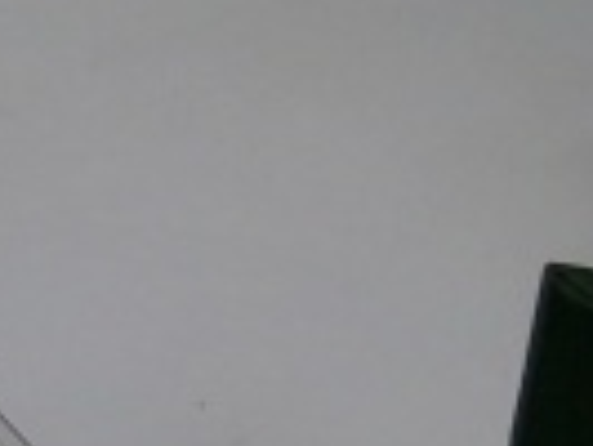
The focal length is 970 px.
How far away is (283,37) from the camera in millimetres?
439

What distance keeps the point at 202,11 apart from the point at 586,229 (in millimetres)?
183

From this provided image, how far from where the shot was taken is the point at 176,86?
1.270ft

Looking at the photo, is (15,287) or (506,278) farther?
(506,278)

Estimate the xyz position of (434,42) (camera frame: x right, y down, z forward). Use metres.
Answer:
(0.058, -0.080, 0.469)

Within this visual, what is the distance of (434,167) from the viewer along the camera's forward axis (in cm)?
39.0

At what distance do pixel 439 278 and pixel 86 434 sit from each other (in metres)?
0.14

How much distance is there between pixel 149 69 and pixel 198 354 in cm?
15.4

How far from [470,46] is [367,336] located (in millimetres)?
209

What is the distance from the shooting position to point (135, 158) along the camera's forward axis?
13.57 inches

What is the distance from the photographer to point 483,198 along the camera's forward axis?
38.2cm

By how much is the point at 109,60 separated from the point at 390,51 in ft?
0.42

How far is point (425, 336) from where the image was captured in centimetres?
31.4

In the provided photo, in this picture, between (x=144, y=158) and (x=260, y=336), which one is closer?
(x=260, y=336)

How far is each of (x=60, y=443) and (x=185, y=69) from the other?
0.20 meters

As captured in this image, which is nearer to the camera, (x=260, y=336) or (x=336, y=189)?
(x=260, y=336)

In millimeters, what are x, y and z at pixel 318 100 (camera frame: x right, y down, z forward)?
(7, -48, 407)

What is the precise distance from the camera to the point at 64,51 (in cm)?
38.8

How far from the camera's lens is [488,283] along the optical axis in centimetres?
34.3

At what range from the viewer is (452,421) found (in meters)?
0.29

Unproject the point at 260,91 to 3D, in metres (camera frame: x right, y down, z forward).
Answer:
(-0.016, -0.052, 0.400)
